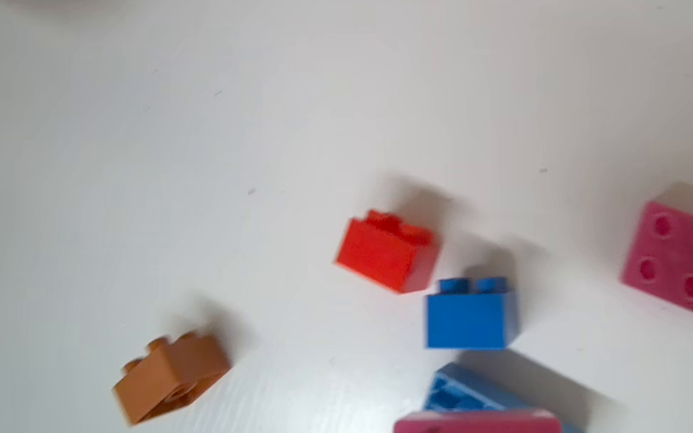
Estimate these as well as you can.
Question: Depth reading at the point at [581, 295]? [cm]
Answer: around 17.8 cm

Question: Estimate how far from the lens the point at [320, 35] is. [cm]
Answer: around 24.5 cm

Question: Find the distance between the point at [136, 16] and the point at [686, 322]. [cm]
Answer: around 30.9 cm

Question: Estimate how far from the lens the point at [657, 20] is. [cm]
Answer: around 17.3 cm

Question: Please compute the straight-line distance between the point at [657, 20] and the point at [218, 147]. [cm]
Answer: around 21.4 cm

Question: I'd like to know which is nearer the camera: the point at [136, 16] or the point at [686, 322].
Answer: the point at [686, 322]

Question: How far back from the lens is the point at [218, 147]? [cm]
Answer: around 26.7 cm

